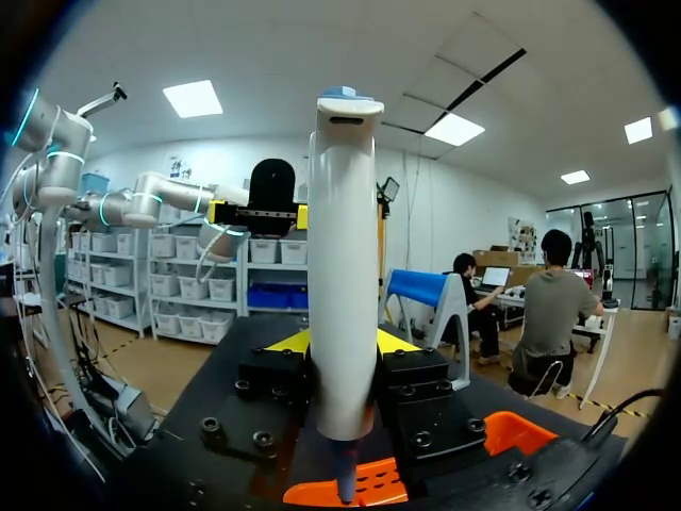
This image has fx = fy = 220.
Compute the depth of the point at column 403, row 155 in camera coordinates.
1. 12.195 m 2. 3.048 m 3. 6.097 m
2.
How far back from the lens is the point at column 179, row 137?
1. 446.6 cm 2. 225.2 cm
2.
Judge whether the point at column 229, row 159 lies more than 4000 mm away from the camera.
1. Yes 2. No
2.
